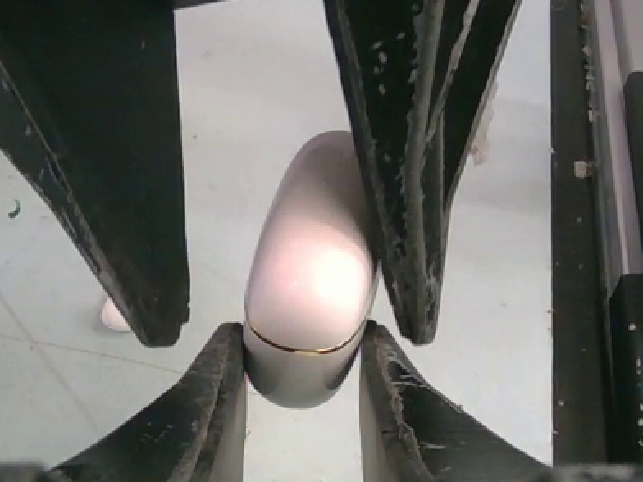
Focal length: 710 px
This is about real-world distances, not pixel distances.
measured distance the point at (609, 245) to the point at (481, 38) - 24 centimetres
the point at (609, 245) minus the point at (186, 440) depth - 27 centimetres
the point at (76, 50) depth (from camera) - 13 centimetres
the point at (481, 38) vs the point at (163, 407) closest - the point at (163, 407)
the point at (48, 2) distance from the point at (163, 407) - 8 centimetres
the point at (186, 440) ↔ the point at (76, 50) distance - 8 centimetres
